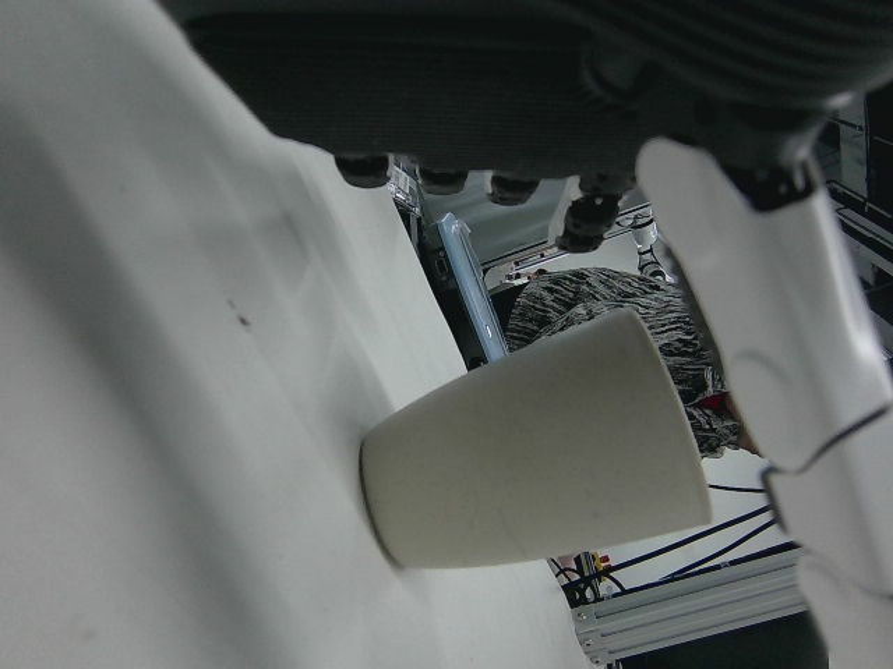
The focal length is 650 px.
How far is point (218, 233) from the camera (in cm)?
17.9
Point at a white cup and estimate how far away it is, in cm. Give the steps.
Location: (553, 452)
Edges: (366, 490), (683, 411)
Apparent size = sqrt((683 - 366)**2 + (490 - 411)**2) = 327 px
Real size ~ 10.6 cm
Distance = focal length * real size / apparent size = 650 * 10.6 / 327 = 21.1 cm
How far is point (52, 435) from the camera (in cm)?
9.9
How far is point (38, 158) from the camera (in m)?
0.117
